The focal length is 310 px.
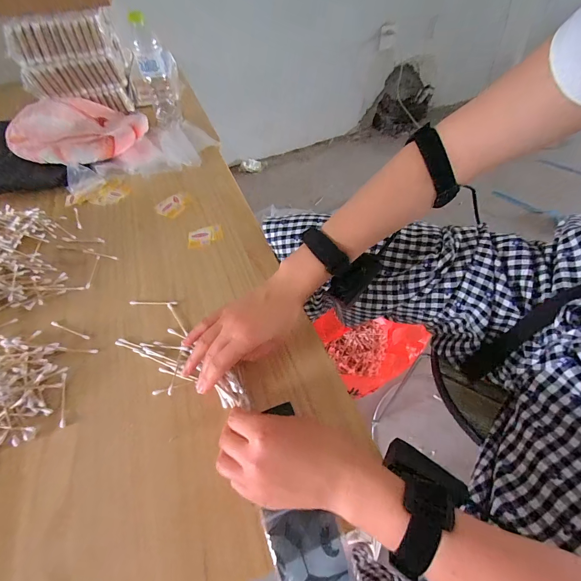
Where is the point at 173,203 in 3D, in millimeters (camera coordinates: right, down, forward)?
(-231, -173, 624)

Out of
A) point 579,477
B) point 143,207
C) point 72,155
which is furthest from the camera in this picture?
point 72,155

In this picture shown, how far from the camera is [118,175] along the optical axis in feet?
2.28

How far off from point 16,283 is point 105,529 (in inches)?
15.65

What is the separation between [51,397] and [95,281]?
7.51 inches

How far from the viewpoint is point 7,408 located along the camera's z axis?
0.36m

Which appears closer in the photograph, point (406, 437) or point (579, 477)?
point (579, 477)

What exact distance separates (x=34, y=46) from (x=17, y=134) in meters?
0.22

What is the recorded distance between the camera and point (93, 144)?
72.8cm

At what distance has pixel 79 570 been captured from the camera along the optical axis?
0.907 ft

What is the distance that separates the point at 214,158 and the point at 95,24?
456mm

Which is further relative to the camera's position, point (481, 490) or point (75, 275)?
point (75, 275)

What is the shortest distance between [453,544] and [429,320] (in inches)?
11.49

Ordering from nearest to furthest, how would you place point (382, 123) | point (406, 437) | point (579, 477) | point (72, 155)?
point (579, 477)
point (72, 155)
point (406, 437)
point (382, 123)

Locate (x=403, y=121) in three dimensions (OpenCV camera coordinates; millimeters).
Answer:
(735, -1101, 2050)

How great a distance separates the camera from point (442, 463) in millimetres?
803

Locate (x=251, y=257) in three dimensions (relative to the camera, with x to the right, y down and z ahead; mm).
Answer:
(-64, -54, 518)

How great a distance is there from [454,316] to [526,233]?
136.6cm

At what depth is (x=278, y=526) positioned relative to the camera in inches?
11.26

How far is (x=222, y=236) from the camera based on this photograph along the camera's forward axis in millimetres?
547

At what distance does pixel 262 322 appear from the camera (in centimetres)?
33.8

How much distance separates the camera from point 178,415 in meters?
0.36

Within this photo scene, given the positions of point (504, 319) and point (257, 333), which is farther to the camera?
point (504, 319)
